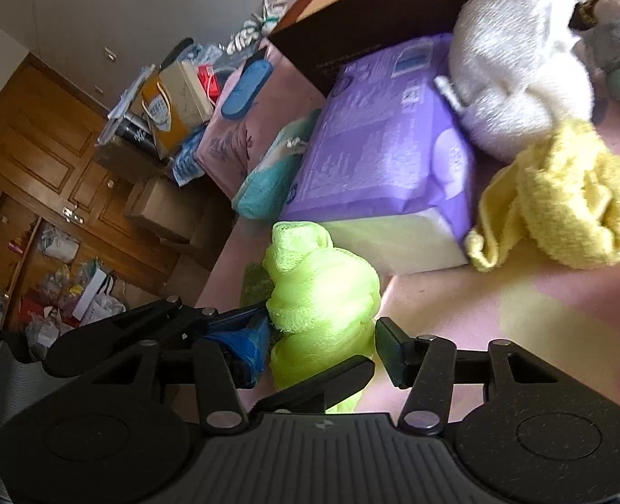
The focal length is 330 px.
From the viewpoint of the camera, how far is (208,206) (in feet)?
3.94

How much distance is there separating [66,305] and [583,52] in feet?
8.26

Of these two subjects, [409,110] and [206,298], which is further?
[206,298]

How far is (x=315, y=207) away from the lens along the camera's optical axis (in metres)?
0.17

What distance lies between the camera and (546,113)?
4.92 inches

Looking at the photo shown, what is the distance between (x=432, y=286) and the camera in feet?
0.57

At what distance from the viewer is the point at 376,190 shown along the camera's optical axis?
14.7cm

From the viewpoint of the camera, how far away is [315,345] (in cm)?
12.5

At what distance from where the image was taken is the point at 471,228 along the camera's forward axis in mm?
147

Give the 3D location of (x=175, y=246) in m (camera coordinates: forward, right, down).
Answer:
(1.333, -0.559, -0.020)

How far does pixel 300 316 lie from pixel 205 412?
7.0cm

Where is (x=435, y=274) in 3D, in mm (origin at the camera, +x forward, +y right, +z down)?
(175, 68, 13)

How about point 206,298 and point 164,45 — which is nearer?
point 206,298

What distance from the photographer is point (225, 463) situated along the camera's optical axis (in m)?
0.05

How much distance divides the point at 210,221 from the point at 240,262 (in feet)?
3.08

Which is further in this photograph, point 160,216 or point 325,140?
point 160,216

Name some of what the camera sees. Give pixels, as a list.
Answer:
- neon green mesh sponge (326,293)

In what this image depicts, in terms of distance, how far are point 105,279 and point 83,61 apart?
1305 millimetres
